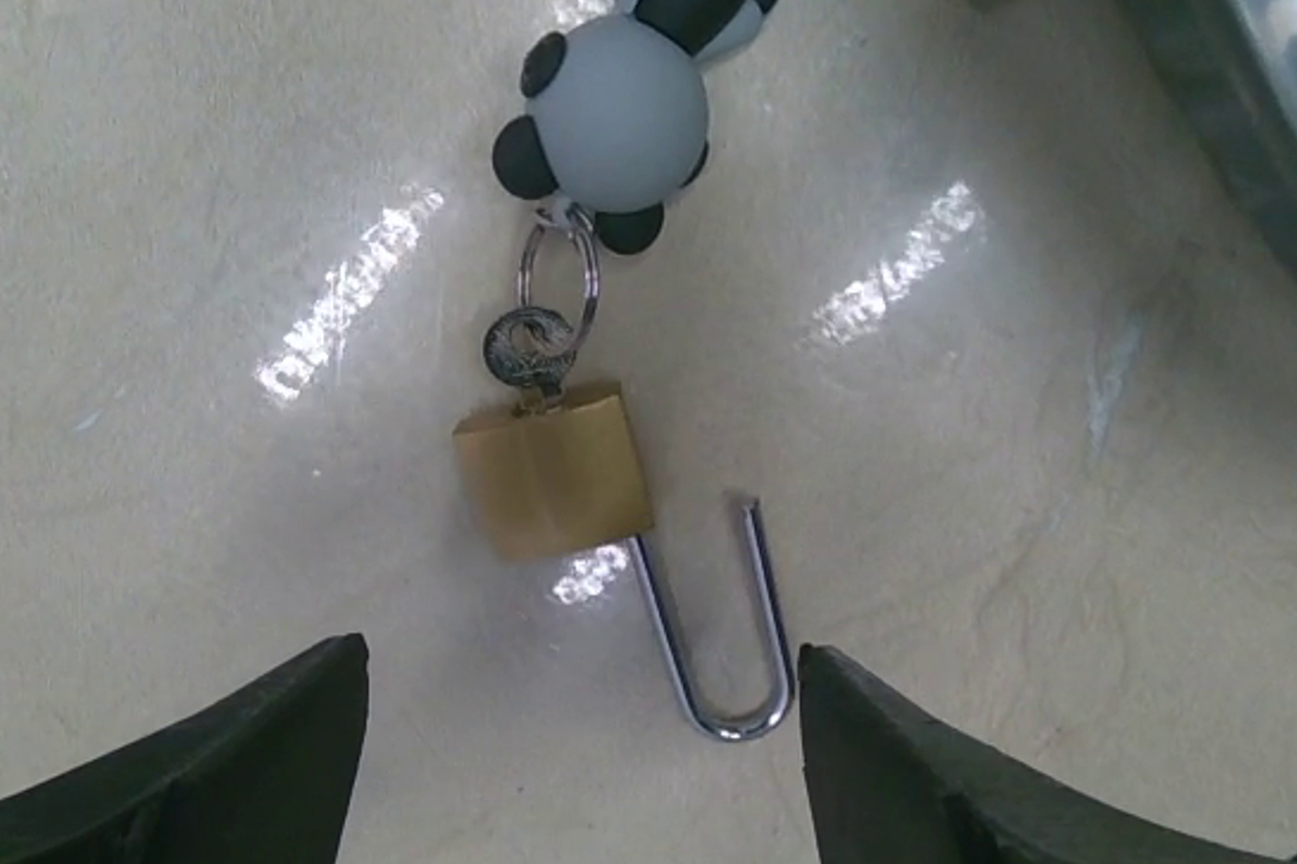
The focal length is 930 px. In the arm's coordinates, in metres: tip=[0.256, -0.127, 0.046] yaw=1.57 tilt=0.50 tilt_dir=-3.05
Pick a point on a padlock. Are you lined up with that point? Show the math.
Padlock: at (555, 481)
Where the gripper would land: (595, 576)
Gap right in the picture ≈ -0.006 m
Gap up in the picture ≈ 0.023 m
Picture right, in the arm's axes = (cos(yaw), sin(yaw)) = (cos(1.57), sin(1.57)) = (0.001, 1.000)
Picture up, in the arm's axes = (-sin(yaw), cos(yaw)) = (-1.000, 0.001)
Move = gap right * picture right + gap up * picture up = -0.006 * (0.001, 1.000) + 0.023 * (-1.000, 0.001) = (-0.023, -0.006) m
Goal = tip + move = (0.256, -0.127) + (-0.023, -0.006) = (0.233, -0.133) m
Distance to move = sqrt((-0.023)^2 + (-0.006)^2) = 0.024 m
Lined up (within 0.02 m)? 0.024 >= 0.02, so no
